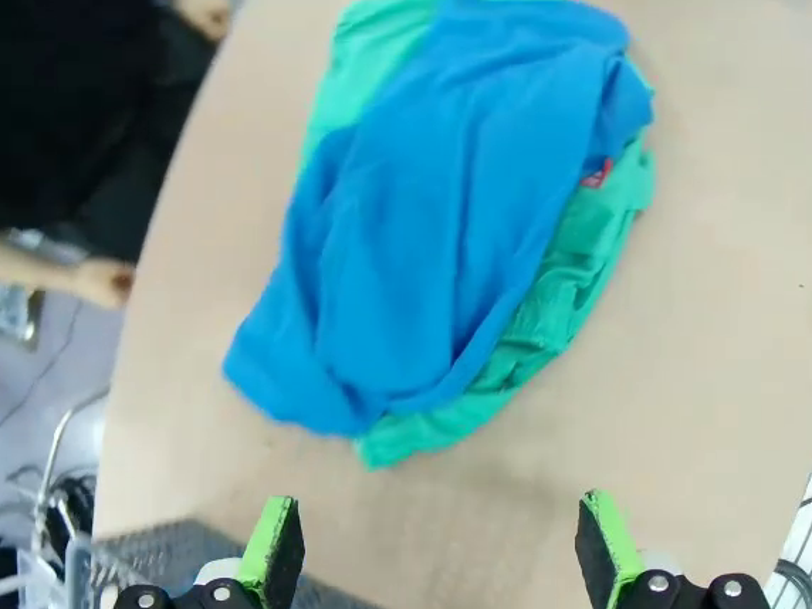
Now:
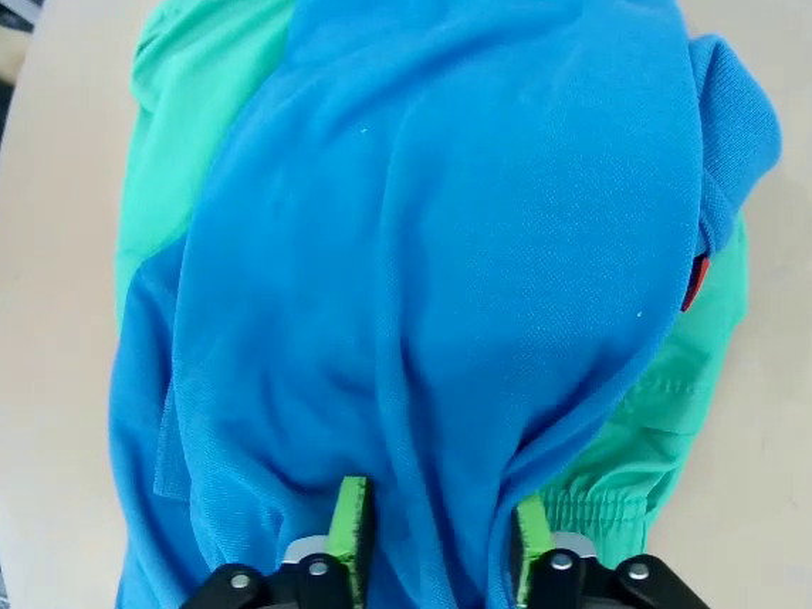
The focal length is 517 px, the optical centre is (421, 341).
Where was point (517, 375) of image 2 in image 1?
[503, 181]
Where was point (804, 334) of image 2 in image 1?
[695, 240]
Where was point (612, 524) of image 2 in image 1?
[551, 298]
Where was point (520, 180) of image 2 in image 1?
[519, 112]
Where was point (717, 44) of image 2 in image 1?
[618, 61]
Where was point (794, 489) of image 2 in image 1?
[685, 338]
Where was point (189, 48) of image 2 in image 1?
[368, 34]
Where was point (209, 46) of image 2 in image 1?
[380, 35]
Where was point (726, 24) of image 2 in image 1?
[675, 64]
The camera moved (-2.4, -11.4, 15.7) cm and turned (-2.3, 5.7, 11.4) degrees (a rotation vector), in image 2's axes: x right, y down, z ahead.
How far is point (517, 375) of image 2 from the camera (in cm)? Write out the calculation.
In image 1: (503, 181)
Lens distortion: small
Corrected for the turn = (503, 181) rotated by (2.3, -5.7, -11.4) degrees = (417, 151)
Shift in y = 151 − 375 = -224 px
Pixels from centre = 151 − 341 = -190 px
Depth = (focal length × move down − pixels from centre × move ahead) ÷ shift = (517 × (-11.4) − (-190) × 15.7) ÷ (-224) = (-5893.8 − (-2983)) ÷ (-224) = -2910.8 ÷ (-224) = 13.0 cm
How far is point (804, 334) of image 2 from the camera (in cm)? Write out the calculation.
In image 1: (695, 240)
Lens distortion: too large to triangulate
Depth ≈ 17.9 cm
